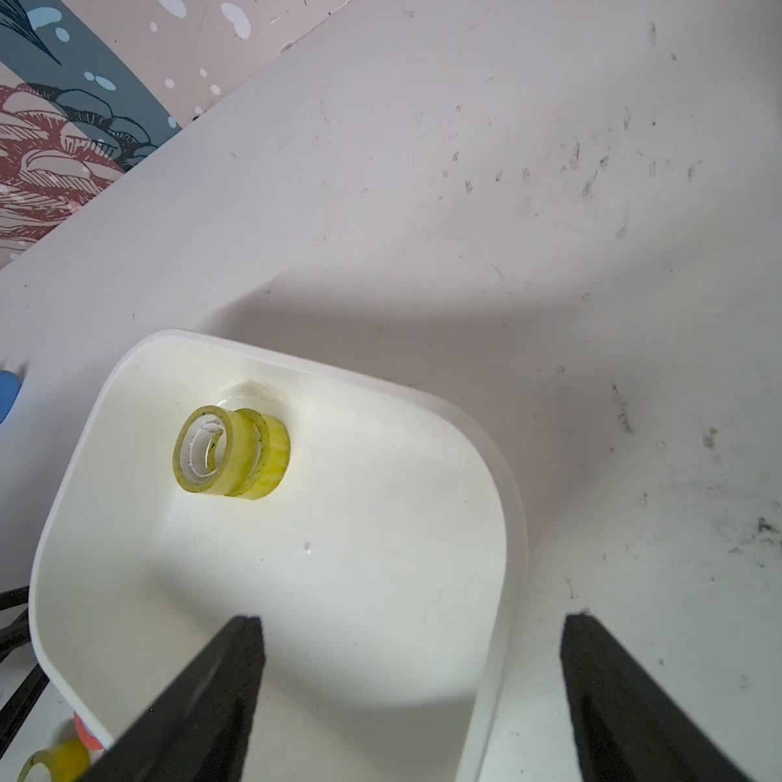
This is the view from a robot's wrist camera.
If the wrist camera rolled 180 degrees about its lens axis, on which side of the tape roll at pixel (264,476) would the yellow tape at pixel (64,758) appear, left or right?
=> right
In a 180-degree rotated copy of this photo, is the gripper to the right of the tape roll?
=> no
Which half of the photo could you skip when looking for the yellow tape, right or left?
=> right
